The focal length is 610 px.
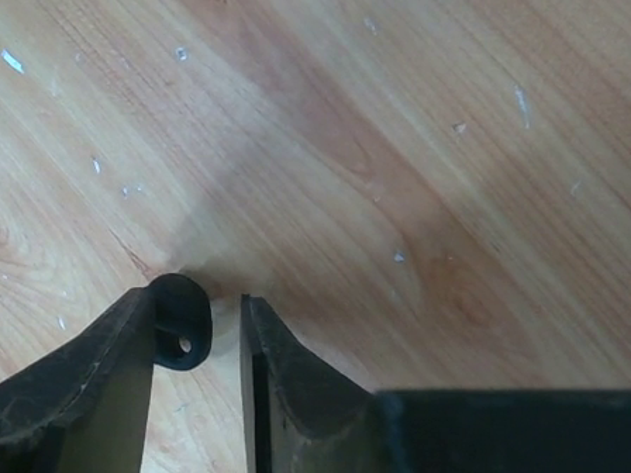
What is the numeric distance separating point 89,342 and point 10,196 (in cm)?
8.9

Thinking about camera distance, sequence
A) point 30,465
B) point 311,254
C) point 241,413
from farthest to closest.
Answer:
point 241,413, point 311,254, point 30,465

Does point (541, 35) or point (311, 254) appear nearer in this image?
point (541, 35)

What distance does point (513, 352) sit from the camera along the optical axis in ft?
0.452

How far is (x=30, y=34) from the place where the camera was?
151mm

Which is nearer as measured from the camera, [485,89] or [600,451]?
[600,451]

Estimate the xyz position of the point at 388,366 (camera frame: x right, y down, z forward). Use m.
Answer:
(0.016, 0.031, 0.148)

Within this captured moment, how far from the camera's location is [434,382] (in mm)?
146

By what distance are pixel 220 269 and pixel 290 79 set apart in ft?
0.168

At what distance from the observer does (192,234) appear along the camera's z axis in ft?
0.505

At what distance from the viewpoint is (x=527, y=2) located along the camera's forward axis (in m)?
0.117

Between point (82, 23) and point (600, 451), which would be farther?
point (82, 23)

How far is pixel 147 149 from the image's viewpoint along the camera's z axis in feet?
0.495

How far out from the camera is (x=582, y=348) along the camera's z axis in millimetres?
133

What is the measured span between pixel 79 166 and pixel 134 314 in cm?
5.5

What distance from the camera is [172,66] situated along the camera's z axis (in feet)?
0.466

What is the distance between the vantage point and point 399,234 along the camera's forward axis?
13.8cm

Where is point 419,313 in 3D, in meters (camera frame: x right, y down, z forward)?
(0.022, 0.017, 0.142)

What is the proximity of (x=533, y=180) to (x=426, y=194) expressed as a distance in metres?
0.020

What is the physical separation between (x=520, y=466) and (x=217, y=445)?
15.2cm

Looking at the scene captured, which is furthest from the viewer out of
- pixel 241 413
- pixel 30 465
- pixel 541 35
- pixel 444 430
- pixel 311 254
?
pixel 241 413

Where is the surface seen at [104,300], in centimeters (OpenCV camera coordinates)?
(-6.2, 1.9, 17.0)

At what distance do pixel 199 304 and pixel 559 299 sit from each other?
83mm
